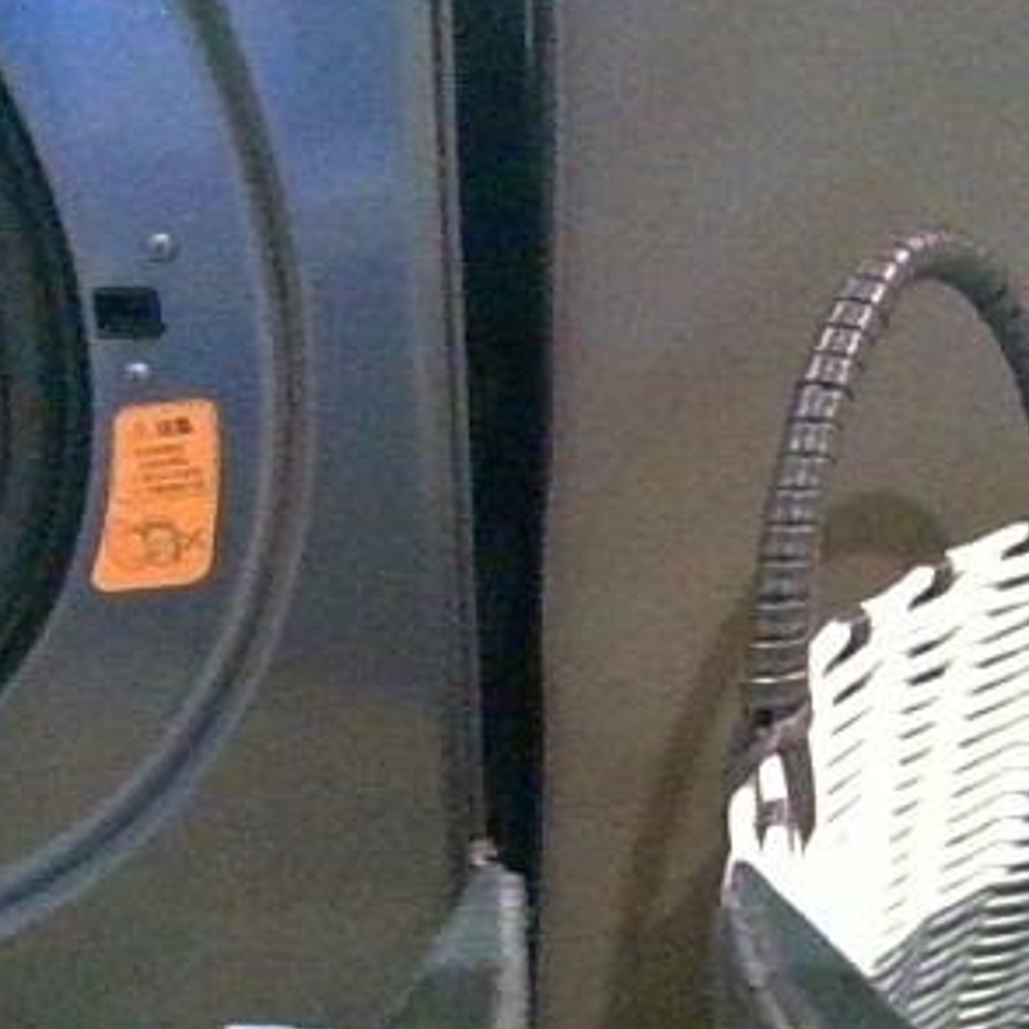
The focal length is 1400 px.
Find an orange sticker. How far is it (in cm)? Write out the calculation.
Pixel: (162, 526)
Edge pixels: (110, 495), (218, 495)
Size in pixels = 218 − 110 = 108 px
Physical size ≈ 3.4 cm
Distance = focal length × physical size ÷ size in pixels = 1400 × 3.4 ÷ 108 = 44.1 cm
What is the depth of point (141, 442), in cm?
40.8
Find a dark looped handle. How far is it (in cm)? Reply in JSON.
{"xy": [775, 691], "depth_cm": 26.5}
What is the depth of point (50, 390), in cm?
40.7
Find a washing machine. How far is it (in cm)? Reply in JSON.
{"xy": [43, 29], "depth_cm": 34.7}
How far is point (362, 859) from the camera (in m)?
0.480
